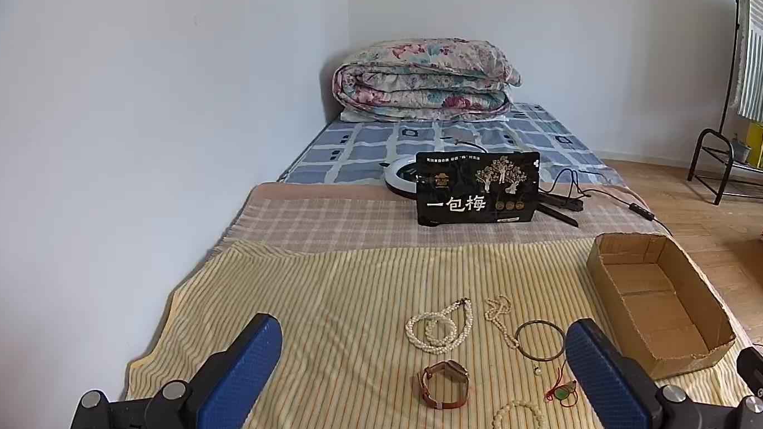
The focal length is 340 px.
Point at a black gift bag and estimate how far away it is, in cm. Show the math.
Position in the image: (477, 196)
Edge pixels: (416, 189), (539, 184)
Span in the image = √((539 - 416)² + (189 - 184)²) = 123 px
Real span ≈ 23.7 cm
Distance = focal length × real span / span in the image = 340 × 23.7 / 123 = 65.5 cm
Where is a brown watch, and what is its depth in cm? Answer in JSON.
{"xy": [443, 383], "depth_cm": 37.2}
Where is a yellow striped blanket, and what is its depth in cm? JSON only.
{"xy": [319, 316], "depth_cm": 45.9}
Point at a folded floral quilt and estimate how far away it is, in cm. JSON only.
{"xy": [424, 80], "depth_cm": 125.6}
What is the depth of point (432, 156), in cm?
60.4
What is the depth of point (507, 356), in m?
0.40
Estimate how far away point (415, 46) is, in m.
1.20
